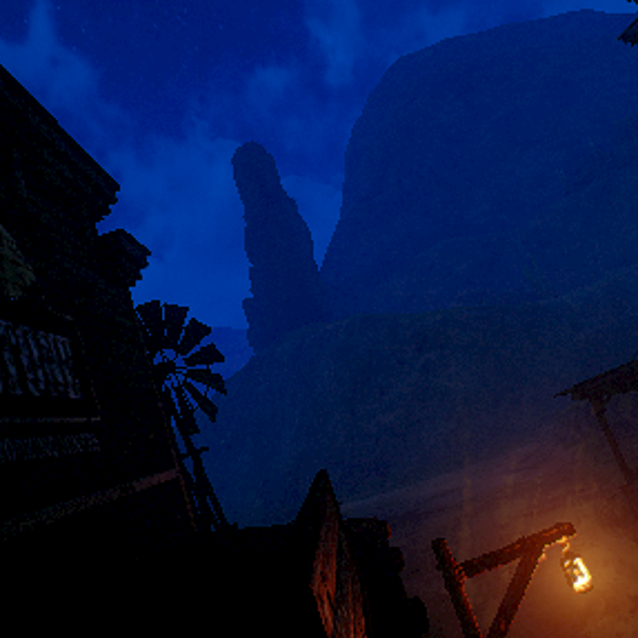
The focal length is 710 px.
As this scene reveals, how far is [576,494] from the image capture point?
2648 cm

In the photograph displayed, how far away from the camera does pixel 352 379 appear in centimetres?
5942

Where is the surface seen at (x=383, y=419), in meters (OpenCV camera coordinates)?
(4.52, 6.93, 53.96)

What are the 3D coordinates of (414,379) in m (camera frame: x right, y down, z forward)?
(6.88, 4.06, 54.30)

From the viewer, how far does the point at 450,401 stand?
5160 centimetres

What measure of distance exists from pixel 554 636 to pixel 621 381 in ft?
20.4

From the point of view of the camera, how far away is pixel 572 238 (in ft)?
266

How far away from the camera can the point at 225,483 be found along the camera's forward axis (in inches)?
2619

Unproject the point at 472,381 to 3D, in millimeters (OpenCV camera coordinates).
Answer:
(10554, 3985, 51777)

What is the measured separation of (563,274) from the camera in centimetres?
8040

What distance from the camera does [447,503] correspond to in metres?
33.9

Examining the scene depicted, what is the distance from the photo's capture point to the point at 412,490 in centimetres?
4241

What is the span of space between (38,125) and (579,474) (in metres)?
27.8

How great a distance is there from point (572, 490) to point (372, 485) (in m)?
23.5

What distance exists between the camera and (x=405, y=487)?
146 ft

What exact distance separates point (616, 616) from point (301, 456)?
1722 inches
